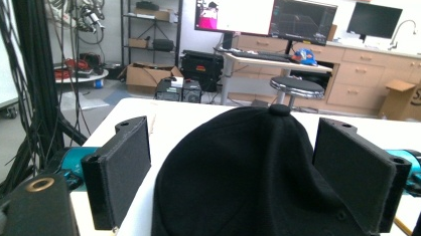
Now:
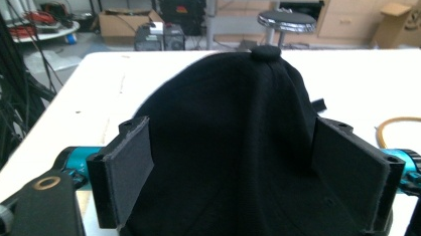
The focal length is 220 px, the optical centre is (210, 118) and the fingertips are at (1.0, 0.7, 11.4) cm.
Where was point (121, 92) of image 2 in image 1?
[152, 133]
